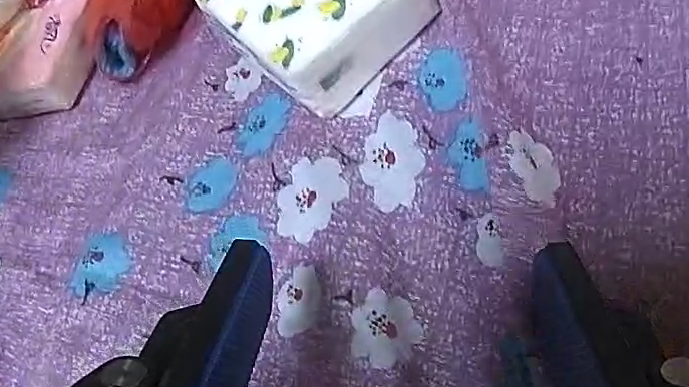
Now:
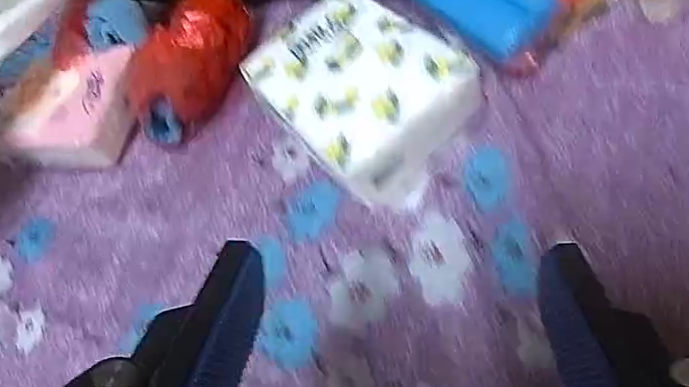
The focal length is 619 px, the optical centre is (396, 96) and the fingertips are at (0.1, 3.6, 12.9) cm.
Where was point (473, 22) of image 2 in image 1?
out of view
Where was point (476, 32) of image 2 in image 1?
out of view
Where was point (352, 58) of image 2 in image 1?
out of view
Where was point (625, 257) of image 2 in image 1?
[592, 149]
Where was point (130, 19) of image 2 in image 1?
out of view
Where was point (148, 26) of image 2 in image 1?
out of view
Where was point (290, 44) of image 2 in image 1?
out of view
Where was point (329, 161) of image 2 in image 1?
[276, 67]
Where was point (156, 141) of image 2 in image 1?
[112, 77]
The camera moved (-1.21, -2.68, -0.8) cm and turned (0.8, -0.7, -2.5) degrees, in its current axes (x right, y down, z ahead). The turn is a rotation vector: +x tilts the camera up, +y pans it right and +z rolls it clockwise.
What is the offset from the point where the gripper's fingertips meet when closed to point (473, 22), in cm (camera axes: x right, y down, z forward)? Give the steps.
Match in image 1: out of view, so can't triangulate
Depth ≈ 20.1 cm
Right of the camera = (x - centre x) * depth / focal length = (473 - 396) * 20.1 / 619 = 2.5 cm
Down from the camera = (y - centre y) * depth / focal length = (22 - 96) * 20.1 / 619 = -2.4 cm
Offset = (right, down, depth) - fingertips = (2.5, -2.4, 20.1) - (0.1, 3.6, 12.9) = (2.4, -6.0, 7.2) cm
Would the fingertips close on that exact spot? no
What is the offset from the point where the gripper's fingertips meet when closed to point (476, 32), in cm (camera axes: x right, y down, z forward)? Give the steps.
Match in image 1: out of view, so can't triangulate
Depth ≈ 19.9 cm
Right of the camera = (x - centre x) * depth / focal length = (476 - 396) * 19.9 / 619 = 2.6 cm
Down from the camera = (y - centre y) * depth / focal length = (32 - 96) * 19.9 / 619 = -2.1 cm
Offset = (right, down, depth) - fingertips = (2.6, -2.1, 19.9) - (0.1, 3.6, 12.9) = (2.5, -5.7, 7.0) cm
Would the fingertips close on that exact spot? no
